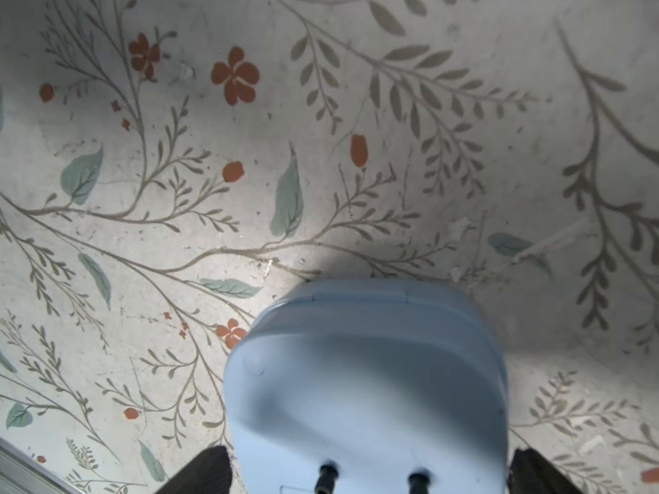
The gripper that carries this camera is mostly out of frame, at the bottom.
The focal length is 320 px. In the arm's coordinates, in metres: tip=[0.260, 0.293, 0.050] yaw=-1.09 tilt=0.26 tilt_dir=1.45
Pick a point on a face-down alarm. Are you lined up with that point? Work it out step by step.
Face-down alarm: at (369, 388)
Spot straight below the gripper: (377, 454)
Gap right in the image: about -0.003 m
Gap up in the image: about 0.022 m
Image right, in the arm's axes = (cos(yaw), sin(yaw)) = (cos(-1.09), sin(-1.09)) = (0.462, -0.887)
Image up, in the arm's axes = (-sin(yaw), cos(yaw)) = (0.887, 0.462)
Move = gap right * image right + gap up * image up = -0.003 * (0.462, -0.887) + 0.022 * (0.887, 0.462) = (0.018, 0.013) m
Goal = tip + move = (0.260, 0.293) + (0.018, 0.013) = (0.278, 0.306) m
Distance to move = sqrt(0.018^2 + 0.013^2) = 0.022 m
Lined up (within 0.02 m)? 0.022 >= 0.02, so no
